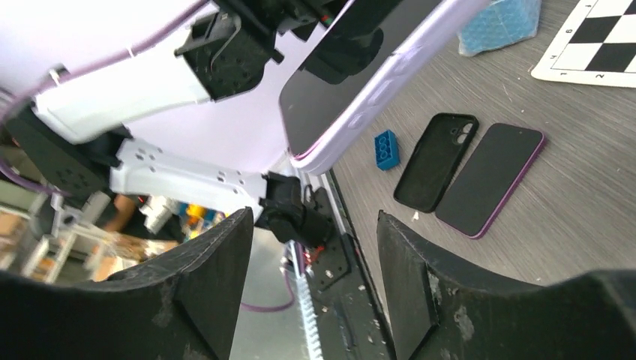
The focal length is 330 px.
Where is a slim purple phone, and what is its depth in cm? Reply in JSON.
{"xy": [475, 198], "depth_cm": 39.1}
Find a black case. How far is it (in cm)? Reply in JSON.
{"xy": [438, 153], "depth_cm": 46.5}
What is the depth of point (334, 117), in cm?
12.8
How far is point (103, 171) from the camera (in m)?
0.385
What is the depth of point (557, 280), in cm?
30.2
